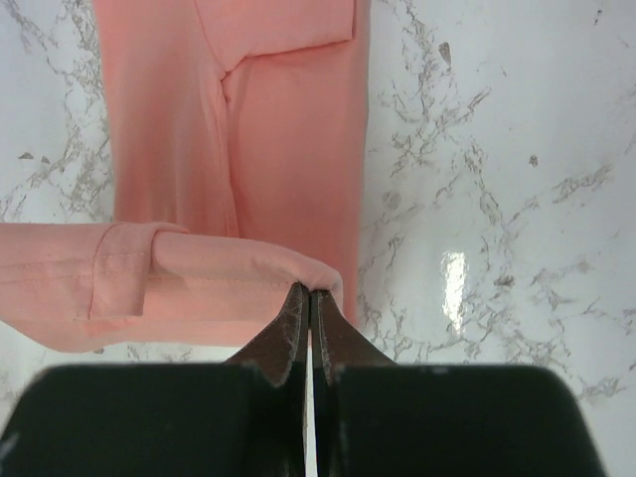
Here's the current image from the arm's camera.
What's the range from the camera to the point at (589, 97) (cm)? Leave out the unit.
24.8
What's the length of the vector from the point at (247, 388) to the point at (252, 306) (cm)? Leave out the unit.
12.8
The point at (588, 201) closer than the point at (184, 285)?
no
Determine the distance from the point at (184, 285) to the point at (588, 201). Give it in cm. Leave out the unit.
25.6
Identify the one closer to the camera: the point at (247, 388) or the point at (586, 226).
point at (247, 388)
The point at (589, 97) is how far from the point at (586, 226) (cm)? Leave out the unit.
8.3
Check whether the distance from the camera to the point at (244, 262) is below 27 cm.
yes
